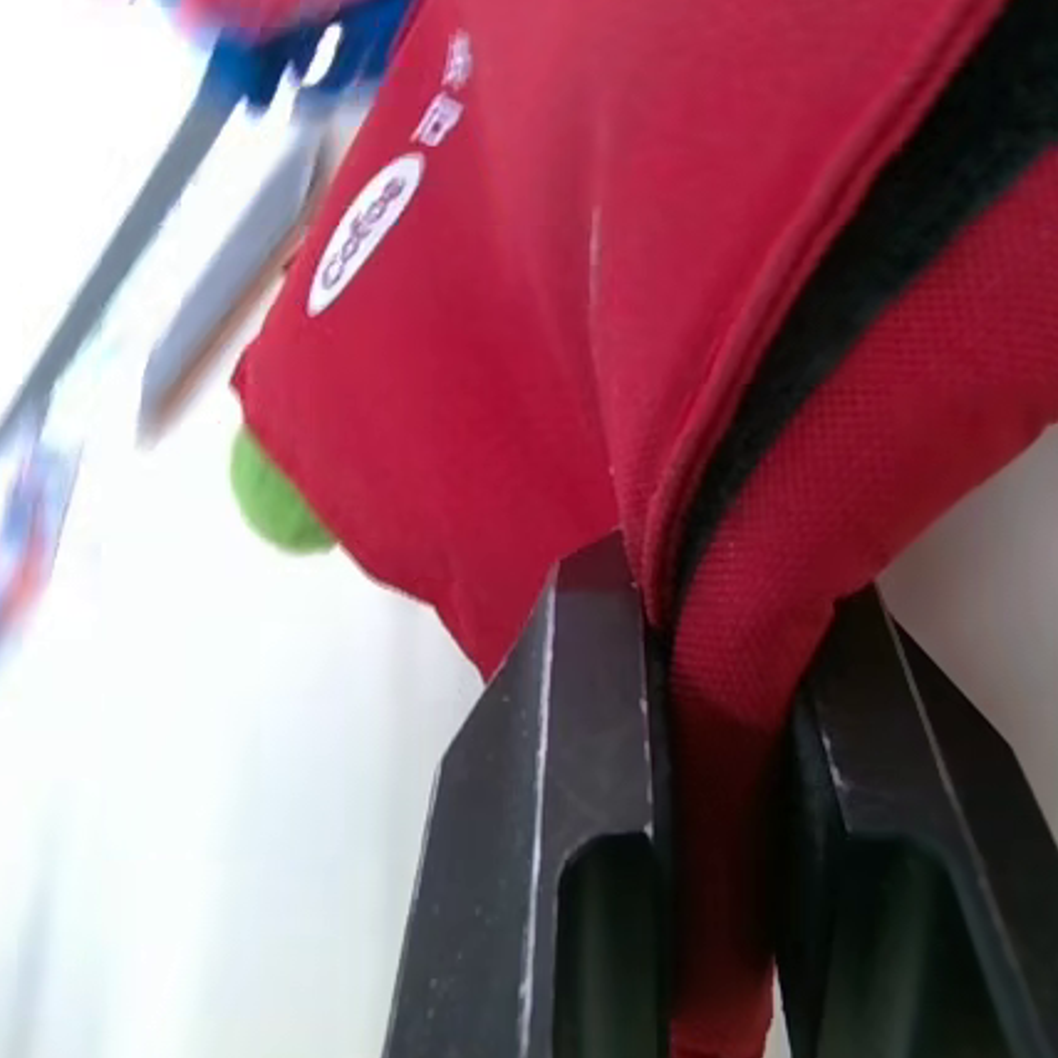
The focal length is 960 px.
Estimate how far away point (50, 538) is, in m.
0.499
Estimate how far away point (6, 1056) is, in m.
0.281
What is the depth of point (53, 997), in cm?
27.4
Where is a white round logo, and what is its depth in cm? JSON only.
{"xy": [375, 206], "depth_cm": 17.7}
